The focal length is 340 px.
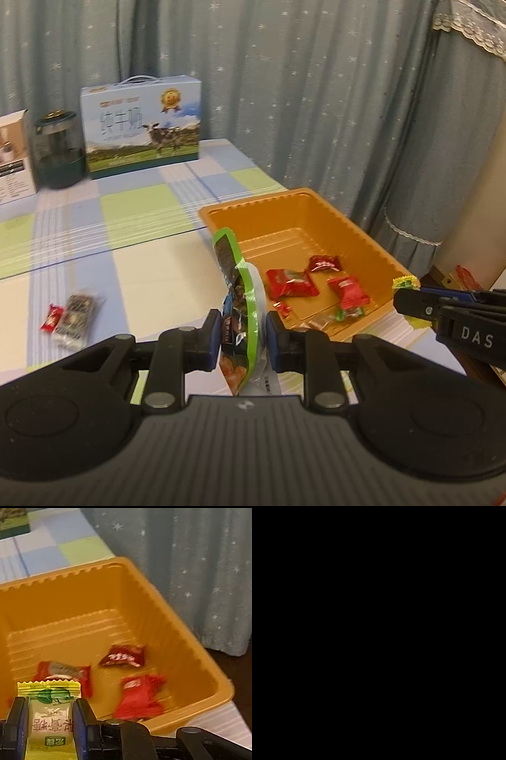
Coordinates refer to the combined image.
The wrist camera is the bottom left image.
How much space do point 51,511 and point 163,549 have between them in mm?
487

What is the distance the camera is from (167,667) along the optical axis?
376 millimetres

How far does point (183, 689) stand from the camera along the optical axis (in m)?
0.349

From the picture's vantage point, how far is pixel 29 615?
17.79 inches

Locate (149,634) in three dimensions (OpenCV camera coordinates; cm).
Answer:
(2.8, 0.0, 41.3)

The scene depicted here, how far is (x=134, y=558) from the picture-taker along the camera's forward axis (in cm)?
107.3

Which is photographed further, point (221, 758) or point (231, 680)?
point (231, 680)

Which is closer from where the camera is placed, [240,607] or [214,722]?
[214,722]

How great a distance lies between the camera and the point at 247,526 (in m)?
1.113

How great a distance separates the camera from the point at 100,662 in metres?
0.406

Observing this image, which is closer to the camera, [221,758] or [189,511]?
[221,758]

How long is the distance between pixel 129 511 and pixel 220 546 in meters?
0.397

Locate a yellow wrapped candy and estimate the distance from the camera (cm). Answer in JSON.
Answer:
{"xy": [50, 721], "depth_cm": 13.1}

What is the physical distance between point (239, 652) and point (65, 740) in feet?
4.643

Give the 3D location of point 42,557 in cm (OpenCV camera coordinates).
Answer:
(-15.0, -14.2, 61.7)

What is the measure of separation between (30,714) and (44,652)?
0.995 ft

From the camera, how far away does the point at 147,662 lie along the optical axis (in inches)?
16.13

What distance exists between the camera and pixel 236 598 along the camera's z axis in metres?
1.302
